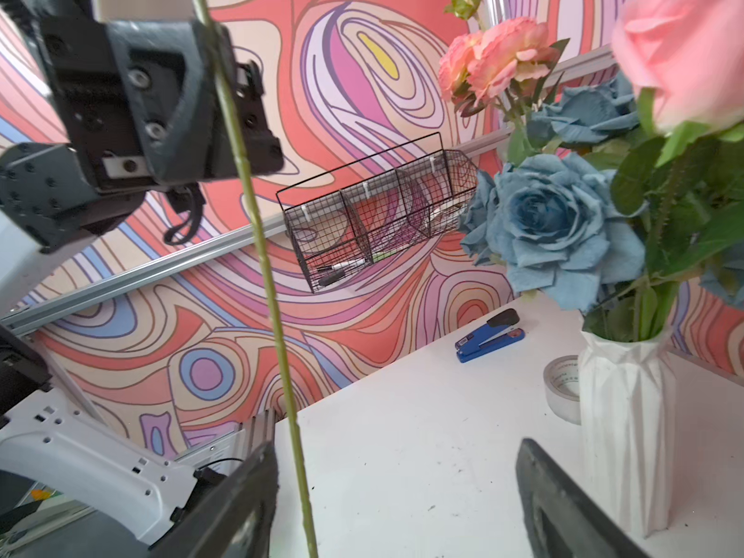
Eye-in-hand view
1. Reading the camera's view from left to right, is the gripper reached after the pink rose at (x=512, y=53)? Answer in JSON.
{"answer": "no"}
2. Suppose the frame gets spun around a half turn. Would the pink rose at (x=512, y=53) then be to the left or right of the white vase? Answer in JSON.
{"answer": "right"}
3. To slide the white vase toward the centre of the photo, which side of it should you push on, right or left? Answer in JSON.
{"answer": "right"}
